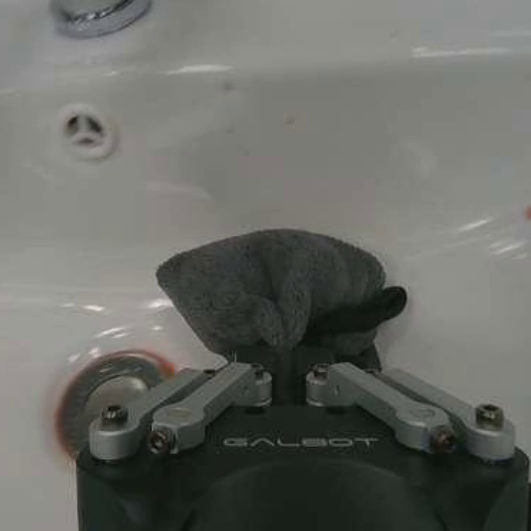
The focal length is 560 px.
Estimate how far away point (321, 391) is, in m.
0.16
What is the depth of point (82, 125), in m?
0.26
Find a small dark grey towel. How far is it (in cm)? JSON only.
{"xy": [271, 288], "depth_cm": 21.4}
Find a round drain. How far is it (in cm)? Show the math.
Location: (86, 132)
Opposite edges: (60, 131), (115, 131)
Size in pixels = 115 - 60 = 55 px
True size ≈ 2.6 cm
Depth = focal length * true size / size in pixels = 560 * 2.6 / 55 = 26.5 cm
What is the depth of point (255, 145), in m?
0.25
